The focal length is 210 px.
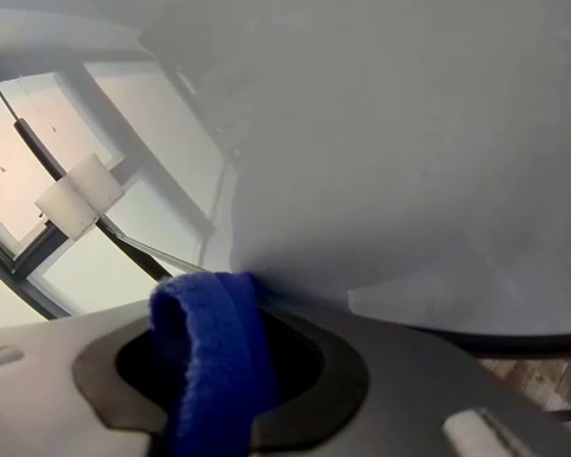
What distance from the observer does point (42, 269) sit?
0.645 meters

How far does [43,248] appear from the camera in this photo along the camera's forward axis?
2.013ft

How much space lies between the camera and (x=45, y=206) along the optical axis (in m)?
0.200

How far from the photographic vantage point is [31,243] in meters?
0.579

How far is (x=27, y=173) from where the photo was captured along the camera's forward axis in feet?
1.564

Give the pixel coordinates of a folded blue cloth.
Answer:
(210,375)

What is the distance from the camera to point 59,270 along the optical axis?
71.2 cm

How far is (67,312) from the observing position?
0.797m
